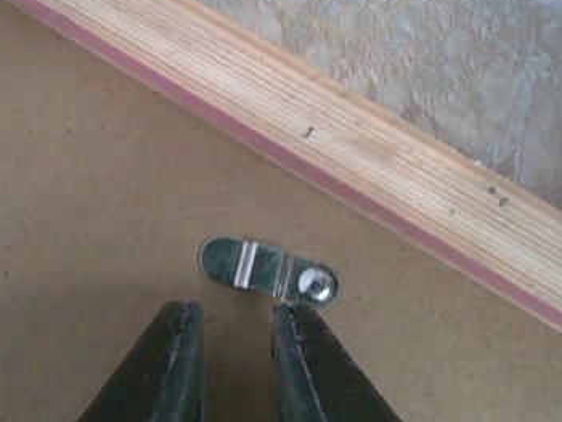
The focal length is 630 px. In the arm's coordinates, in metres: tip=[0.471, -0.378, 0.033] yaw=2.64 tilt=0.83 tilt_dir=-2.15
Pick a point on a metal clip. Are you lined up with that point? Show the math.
Metal clip: at (268, 268)
Spot straight below the gripper: (236, 343)
Offset right in the picture: about 0.006 m
Offset up in the picture: about 0.012 m
Picture right, in the arm's axes = (cos(yaw), sin(yaw)) = (cos(2.64), sin(2.64)) = (-0.877, 0.481)
Picture up, in the arm's axes = (-sin(yaw), cos(yaw)) = (-0.481, -0.877)
Move = offset right * picture right + offset up * picture up = 0.006 * (-0.877, 0.481) + 0.012 * (-0.481, -0.877) = (-0.011, -0.008) m
New position = tip + move = (0.471, -0.378) + (-0.011, -0.008) = (0.460, -0.386) m
Length of the move = sqrt((-0.011)^2 + (-0.008)^2) = 0.014 m
Lined up (within 0.02 m)? 0.014 < 0.02, so yes
